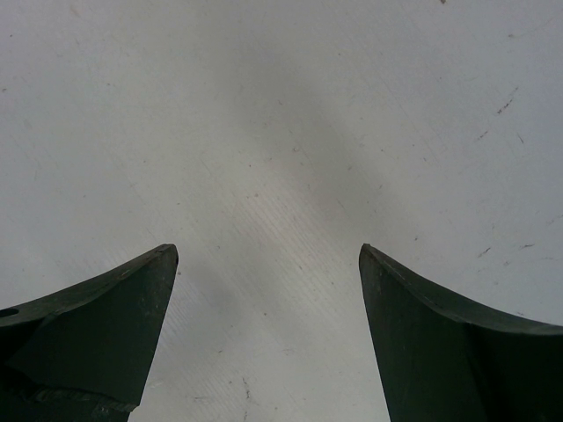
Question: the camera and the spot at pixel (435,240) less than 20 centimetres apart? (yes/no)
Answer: No

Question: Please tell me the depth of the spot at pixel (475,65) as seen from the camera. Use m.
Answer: 0.308 metres

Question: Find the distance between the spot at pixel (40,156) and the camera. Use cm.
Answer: 25.0 centimetres

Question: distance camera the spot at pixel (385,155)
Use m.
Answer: 0.290 metres

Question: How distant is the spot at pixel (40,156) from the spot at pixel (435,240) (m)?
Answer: 0.318 metres

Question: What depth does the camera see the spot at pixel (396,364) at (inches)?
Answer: 4.1 inches

